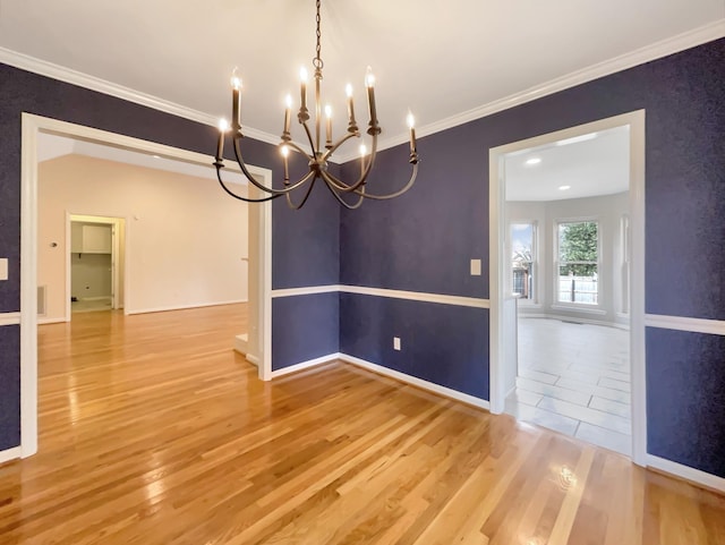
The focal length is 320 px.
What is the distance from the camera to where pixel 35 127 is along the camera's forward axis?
2016 millimetres

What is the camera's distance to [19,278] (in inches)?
77.9

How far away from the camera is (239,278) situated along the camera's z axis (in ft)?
28.1

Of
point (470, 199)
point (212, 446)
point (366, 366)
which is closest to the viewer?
point (212, 446)

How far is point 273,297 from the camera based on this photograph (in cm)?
332

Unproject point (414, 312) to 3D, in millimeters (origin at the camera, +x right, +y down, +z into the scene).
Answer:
(518, 399, 3193)

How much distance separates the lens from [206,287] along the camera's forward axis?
7.94 m

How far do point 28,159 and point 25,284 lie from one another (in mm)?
789

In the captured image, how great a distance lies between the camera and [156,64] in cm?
205

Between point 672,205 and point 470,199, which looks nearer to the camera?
point 672,205

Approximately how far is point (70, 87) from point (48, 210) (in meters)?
5.30

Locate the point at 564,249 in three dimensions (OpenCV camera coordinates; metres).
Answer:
(4.38, -0.49, 6.87)

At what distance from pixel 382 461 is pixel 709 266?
218 centimetres

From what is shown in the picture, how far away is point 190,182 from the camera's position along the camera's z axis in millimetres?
7590

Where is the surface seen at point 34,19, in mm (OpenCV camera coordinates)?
(-1725, -1329, 1670)

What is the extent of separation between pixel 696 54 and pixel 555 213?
5612mm

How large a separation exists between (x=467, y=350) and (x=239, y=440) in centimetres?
193

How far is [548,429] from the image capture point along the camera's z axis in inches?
92.8

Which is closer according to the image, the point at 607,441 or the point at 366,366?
the point at 607,441

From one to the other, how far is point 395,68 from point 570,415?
295 centimetres

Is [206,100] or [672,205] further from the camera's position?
[206,100]

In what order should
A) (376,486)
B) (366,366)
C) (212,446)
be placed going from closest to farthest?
(376,486), (212,446), (366,366)

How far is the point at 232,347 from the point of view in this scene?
14.5 ft
